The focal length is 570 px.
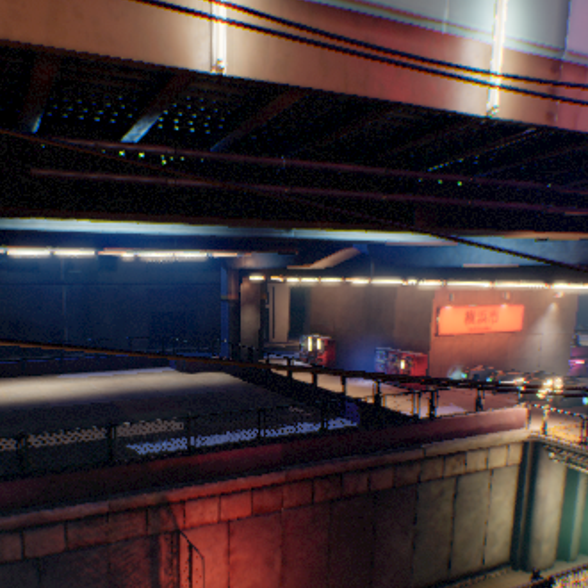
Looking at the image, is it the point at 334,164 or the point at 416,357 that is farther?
the point at 416,357

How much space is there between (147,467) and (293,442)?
5.18 m

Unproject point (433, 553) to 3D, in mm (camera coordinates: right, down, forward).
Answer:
(5620, 10606, 22607)

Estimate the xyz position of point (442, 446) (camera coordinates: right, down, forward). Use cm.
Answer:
(565, 602, 2220)

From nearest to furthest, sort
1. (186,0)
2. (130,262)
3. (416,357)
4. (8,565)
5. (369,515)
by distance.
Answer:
1. (186,0)
2. (8,565)
3. (369,515)
4. (416,357)
5. (130,262)

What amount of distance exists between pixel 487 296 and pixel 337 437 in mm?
18481

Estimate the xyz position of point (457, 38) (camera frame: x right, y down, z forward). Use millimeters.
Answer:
(2494, -3936, 10210)

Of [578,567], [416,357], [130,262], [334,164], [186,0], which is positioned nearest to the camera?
[186,0]

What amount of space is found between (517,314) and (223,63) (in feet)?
105

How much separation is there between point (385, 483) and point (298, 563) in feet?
14.6

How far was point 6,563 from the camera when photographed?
46.0ft

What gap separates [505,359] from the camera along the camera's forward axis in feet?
119

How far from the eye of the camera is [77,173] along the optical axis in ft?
32.8

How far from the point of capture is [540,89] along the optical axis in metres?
11.3

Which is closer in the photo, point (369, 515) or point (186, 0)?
point (186, 0)

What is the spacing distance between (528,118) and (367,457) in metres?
12.8

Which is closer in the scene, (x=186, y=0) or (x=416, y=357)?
(x=186, y=0)

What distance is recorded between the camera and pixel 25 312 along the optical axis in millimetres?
43901

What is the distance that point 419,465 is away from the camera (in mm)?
21862

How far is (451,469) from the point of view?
74.7ft

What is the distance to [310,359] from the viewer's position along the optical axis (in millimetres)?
41520

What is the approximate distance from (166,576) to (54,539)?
390 cm

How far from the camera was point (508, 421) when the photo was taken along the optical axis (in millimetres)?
24636
